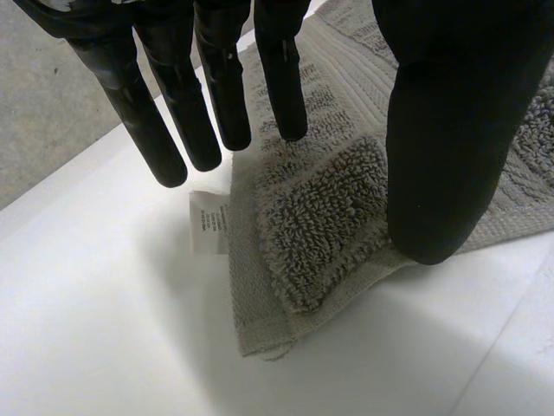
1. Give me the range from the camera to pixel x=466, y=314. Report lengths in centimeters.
around 8 cm
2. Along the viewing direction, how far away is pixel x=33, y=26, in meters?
around 0.42 m
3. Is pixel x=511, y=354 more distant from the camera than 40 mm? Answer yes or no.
yes
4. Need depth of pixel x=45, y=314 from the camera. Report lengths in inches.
around 7 in
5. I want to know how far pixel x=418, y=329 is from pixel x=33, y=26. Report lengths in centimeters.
around 54 cm
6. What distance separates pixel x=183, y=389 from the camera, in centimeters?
around 11 cm
